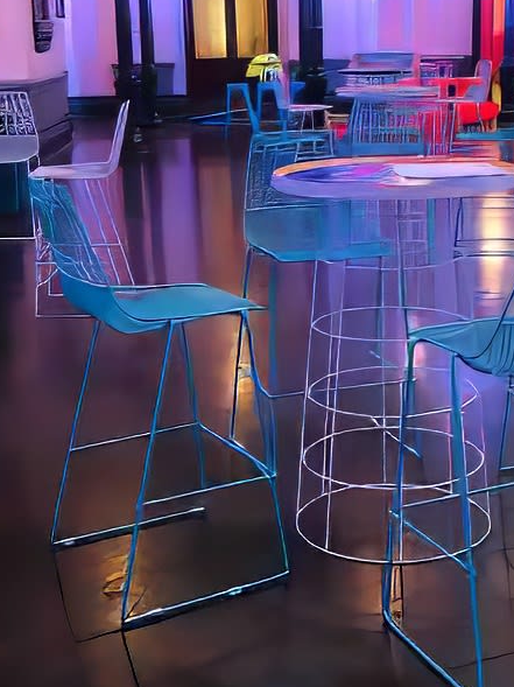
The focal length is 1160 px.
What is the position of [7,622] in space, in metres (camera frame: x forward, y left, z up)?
(2.64, 0.56, -0.62)

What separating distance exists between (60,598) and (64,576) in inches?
4.3

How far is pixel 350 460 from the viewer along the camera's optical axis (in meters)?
3.48

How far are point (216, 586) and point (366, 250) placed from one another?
1.26 metres

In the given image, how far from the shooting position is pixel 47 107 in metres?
11.3

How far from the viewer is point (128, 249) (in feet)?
22.5

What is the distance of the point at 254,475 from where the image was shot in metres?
3.39

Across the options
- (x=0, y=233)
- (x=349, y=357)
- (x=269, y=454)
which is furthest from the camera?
(x=0, y=233)

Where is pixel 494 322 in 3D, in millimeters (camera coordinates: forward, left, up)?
(2518, -518, 46)

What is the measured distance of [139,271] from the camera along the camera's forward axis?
20.4 feet

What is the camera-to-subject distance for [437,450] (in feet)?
11.7

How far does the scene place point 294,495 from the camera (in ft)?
10.7

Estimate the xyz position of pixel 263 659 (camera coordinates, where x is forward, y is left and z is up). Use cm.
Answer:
(243, -1, -66)

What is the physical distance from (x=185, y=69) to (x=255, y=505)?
14385 millimetres

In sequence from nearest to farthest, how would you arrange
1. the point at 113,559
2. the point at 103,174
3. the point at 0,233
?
the point at 113,559 → the point at 103,174 → the point at 0,233

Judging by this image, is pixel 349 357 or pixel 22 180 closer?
pixel 349 357

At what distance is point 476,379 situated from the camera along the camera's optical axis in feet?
13.7

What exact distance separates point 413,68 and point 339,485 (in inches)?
343

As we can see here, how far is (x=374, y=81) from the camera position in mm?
10707

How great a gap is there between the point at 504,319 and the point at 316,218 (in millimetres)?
1632

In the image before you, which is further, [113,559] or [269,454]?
[269,454]

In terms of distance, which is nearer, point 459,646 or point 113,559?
point 459,646

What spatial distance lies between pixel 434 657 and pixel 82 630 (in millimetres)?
771
